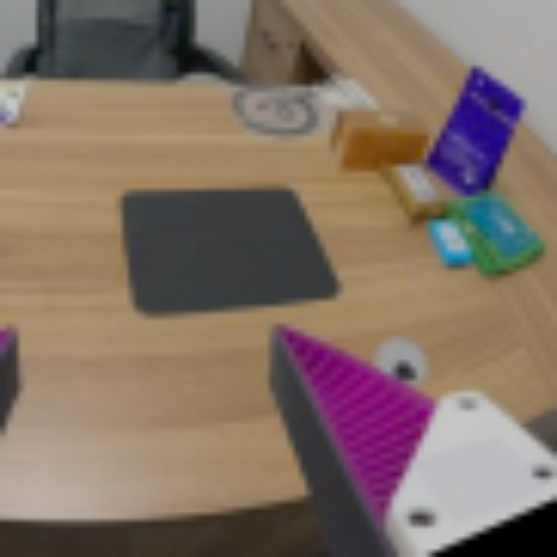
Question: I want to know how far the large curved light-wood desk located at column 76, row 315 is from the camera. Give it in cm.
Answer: 55.3 cm

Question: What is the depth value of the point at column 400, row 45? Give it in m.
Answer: 1.318 m

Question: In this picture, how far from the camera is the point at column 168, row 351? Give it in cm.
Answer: 55.9 cm

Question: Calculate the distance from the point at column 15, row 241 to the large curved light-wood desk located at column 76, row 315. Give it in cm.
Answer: 13.4 cm

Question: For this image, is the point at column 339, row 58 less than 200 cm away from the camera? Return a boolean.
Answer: True

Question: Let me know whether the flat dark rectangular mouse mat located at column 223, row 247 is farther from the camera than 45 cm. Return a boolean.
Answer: True

